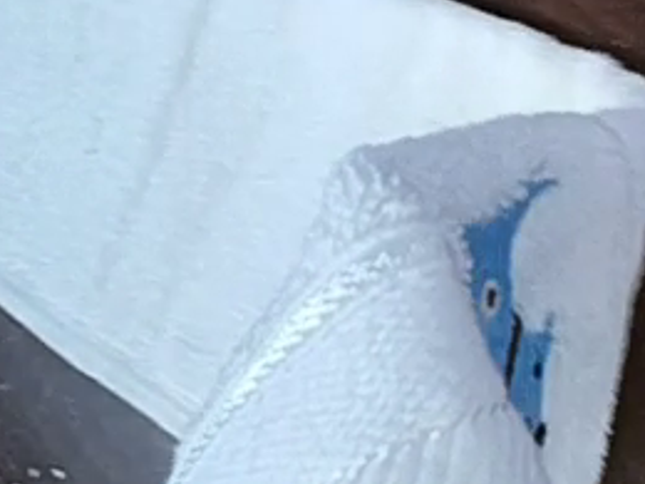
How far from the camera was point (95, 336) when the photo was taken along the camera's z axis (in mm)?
225

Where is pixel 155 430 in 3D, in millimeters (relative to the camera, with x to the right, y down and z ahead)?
(-45, 52, 223)

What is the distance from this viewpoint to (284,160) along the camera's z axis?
0.193m

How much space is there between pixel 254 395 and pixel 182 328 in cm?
12.9

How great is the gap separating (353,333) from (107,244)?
14.6cm

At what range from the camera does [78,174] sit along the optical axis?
0.219 meters

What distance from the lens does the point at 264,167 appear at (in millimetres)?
195

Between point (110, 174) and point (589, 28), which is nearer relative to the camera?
point (589, 28)

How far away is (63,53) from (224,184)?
6.5 cm

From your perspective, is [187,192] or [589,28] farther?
[187,192]

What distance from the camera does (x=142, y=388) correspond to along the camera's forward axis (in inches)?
8.75

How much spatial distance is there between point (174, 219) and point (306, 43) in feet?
0.177

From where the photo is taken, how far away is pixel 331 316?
8.4 centimetres

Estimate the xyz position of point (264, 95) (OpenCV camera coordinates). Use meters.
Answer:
(-0.013, -0.034, 0.194)

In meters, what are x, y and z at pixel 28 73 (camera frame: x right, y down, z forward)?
(-0.083, -0.049, 0.227)

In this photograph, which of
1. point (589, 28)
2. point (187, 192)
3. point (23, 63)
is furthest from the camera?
point (23, 63)

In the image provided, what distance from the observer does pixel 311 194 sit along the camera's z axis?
192 millimetres

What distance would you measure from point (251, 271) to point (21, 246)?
0.077 metres

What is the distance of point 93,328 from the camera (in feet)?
0.739

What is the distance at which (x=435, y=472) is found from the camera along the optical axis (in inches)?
2.83

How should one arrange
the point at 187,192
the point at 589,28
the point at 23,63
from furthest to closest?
the point at 23,63 → the point at 187,192 → the point at 589,28
